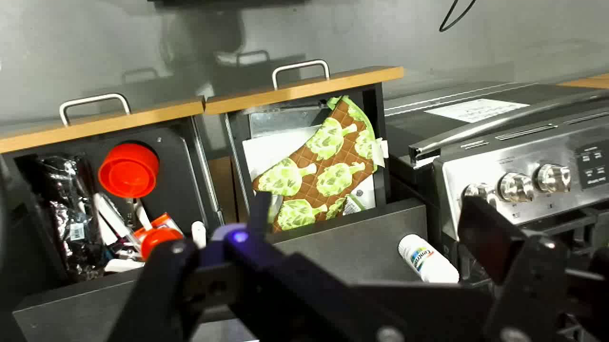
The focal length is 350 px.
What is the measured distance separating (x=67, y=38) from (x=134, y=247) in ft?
2.514

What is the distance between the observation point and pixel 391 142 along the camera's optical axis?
2.838 feet

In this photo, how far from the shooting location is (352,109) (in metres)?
0.642

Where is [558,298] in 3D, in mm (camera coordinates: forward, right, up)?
(85, 62, -31)

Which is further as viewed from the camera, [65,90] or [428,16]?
[428,16]

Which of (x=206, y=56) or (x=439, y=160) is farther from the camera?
(x=206, y=56)

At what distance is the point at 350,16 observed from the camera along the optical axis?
3.960 feet

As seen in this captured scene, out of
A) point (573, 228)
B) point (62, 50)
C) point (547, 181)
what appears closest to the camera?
point (547, 181)

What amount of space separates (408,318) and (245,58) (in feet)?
3.907

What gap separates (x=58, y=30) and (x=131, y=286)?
0.886 meters

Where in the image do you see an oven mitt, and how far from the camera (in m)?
[323,166], 0.665 m

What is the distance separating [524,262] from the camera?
0.099 meters

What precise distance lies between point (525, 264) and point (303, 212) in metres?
0.587

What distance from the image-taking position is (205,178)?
67.2 cm

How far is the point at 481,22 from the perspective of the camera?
1.314 metres

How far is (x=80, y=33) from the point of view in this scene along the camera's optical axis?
41.39 inches

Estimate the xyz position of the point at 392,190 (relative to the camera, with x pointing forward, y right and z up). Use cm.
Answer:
(77.1, 19.4, -4.1)

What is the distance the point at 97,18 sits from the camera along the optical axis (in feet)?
3.443
